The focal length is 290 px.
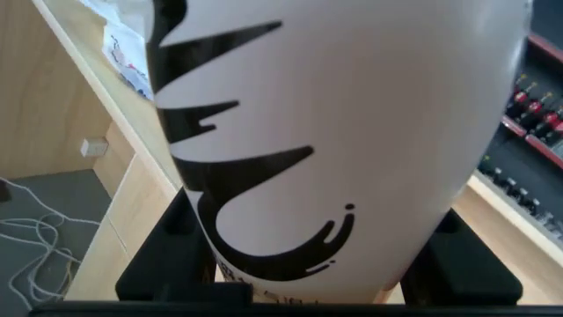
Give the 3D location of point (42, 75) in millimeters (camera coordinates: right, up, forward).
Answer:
(-789, 274, 945)

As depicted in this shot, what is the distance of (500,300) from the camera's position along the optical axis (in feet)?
0.210

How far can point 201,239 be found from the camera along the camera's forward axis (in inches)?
3.10

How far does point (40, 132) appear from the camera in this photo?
42.81 inches

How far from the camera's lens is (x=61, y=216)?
1.163 m

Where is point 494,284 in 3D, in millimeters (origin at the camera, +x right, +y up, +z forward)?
(50, -30, 66)

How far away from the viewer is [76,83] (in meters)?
1.035

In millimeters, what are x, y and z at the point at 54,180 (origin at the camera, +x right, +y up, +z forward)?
(-997, -99, 1255)

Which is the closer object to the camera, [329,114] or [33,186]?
[329,114]

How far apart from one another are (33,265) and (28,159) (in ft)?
1.384

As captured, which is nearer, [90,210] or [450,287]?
[450,287]

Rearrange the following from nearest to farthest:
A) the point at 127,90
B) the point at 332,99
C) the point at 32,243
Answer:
the point at 332,99
the point at 127,90
the point at 32,243

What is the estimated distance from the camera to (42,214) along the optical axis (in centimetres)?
113.5

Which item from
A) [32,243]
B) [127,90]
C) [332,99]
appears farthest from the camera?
[32,243]

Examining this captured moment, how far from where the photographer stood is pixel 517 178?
70.55 inches

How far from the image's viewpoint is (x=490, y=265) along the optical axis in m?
0.071

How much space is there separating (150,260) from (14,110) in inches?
49.80

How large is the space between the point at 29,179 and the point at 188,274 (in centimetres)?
154.2

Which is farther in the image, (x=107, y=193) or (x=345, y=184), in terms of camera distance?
(x=107, y=193)

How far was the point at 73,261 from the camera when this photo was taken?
3.512 ft

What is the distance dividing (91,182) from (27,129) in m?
0.371

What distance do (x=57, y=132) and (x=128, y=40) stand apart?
103.0 cm

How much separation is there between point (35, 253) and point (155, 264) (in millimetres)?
1323
